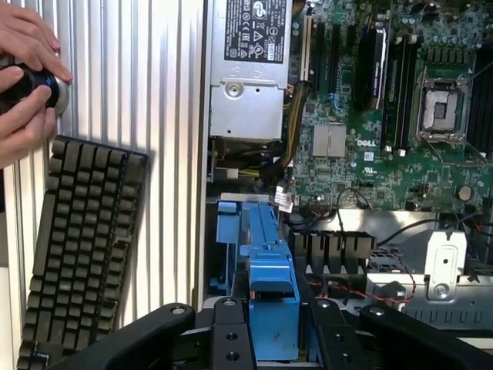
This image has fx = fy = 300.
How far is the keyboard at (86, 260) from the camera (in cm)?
39.9
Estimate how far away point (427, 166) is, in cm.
42.9
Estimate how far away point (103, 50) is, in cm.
41.4
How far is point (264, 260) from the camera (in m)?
0.13
